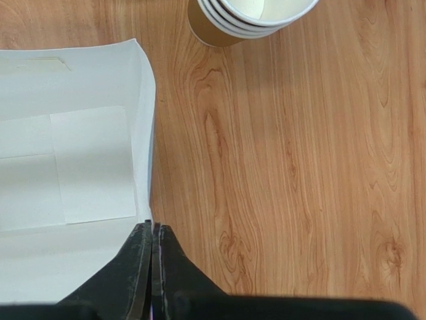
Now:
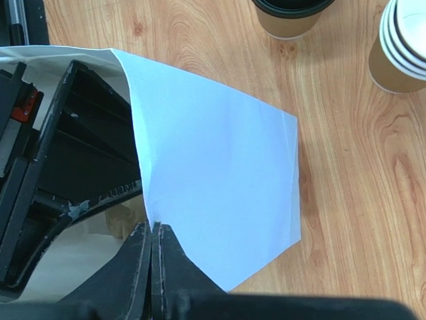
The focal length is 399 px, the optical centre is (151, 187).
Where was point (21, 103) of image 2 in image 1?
moved
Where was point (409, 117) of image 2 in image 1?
[221, 72]
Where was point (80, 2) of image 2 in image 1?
out of view
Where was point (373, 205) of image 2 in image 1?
[185, 158]
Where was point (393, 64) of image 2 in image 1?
[207, 17]
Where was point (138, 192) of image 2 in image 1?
moved
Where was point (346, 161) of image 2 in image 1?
[161, 112]
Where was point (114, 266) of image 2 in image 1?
on the gripper
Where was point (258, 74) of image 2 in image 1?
[75, 6]
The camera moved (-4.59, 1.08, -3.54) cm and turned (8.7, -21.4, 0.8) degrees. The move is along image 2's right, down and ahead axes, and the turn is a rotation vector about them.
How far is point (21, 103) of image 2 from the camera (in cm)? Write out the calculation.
Same point in image 1: it moved, so can't triangulate
Estimated depth: about 16.5 cm
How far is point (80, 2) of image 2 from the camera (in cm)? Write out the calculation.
Same point in image 1: out of view, so can't triangulate
Estimated depth: about 49.3 cm
